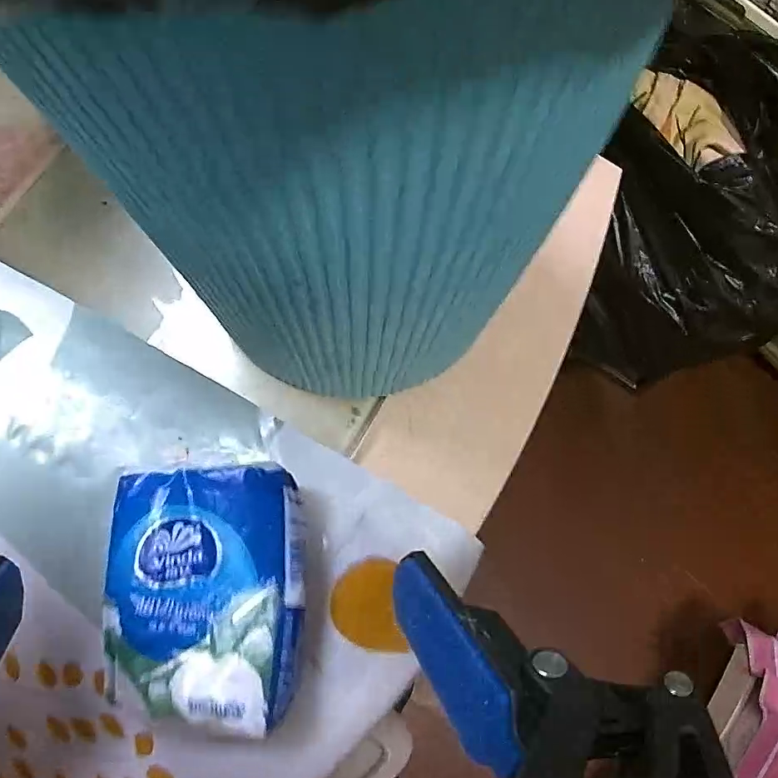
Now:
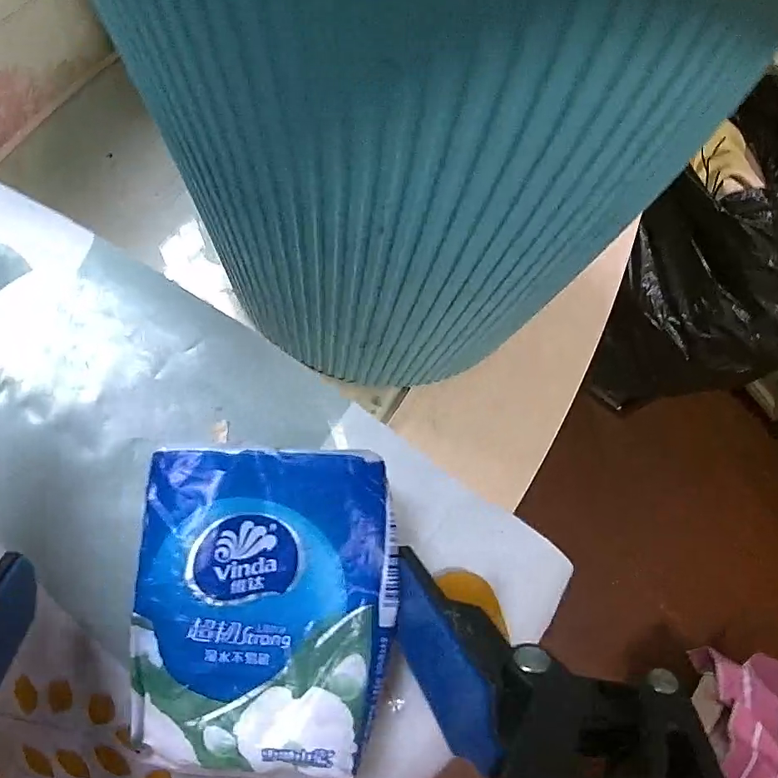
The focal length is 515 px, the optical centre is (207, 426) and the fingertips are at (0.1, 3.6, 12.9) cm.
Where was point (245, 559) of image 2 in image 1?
[177, 552]
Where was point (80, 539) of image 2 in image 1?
[79, 547]
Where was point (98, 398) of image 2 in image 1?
[89, 437]
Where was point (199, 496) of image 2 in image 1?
[145, 506]
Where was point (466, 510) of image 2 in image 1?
[384, 505]
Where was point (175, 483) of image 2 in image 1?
[130, 497]
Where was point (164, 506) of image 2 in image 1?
[123, 515]
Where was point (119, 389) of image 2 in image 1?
[104, 428]
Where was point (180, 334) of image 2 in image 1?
[148, 380]
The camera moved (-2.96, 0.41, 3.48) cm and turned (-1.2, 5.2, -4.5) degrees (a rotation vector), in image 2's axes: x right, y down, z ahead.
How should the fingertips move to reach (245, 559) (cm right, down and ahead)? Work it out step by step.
Same point in image 1: (177, 552)
Lens distortion: small
With the camera's turn undone = (177, 552) rotated by (1.2, -5.2, 4.5) degrees = (121, 537)
Parallax in x = 121 - 245 = -124 px
Pixels from centre = 121 - 207 = -86 px
Depth = (focal length × move right - pixels from centre × move ahead) / parallax = (515 × (-2.96) - (-86) × 3.48) / (-124) = (-1524.4 - (-299.28)) / (-124) = -1225.12 / (-124) = 9.9 cm
Right of the camera = (x - centre x) × depth / focal length = (245 - 207) × 9.9 / 515 = 0.7 cm
Down from the camera = (y - centre y) × depth / focal length = (559 - 426) × 9.9 / 515 = 2.6 cm
From the fingertips = (right, down, depth) - fingertips = (0.7, 2.6, 9.9) - (0.1, 3.6, 12.9) = (0.6, -1.0, -3.0) cm
Would the fingertips close on that exact spot? maybe
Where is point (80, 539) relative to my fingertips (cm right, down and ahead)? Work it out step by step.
Same point in image 1: (79, 547)
Lens distortion: small
With the camera's turn undone = (79, 547) rotated by (1.2, -5.2, 4.5) degrees = (20, 526)
Parallax in x = 20 - 80 = -60 px
Pixels from centre = 20 - 207 = -187 px
Depth = (focal length × move right - pixels from centre × move ahead) / parallax = (515 × (-2.96) - (-187) × 3.48) / (-60) = (-1524.4 - (-650.76)) / (-60) = -873.64 / (-60) = 14.6 cm
Right of the camera ≈ -3.7 cm
Down from the camera ≈ 3.3 cm
From the fingertips = (right, down, depth) - fingertips = (-3.7, 3.3, 14.6) - (0.1, 3.6, 12.9) = (-3.8, -0.3, 1.7) cm
Would the fingertips close on that exact spot? no
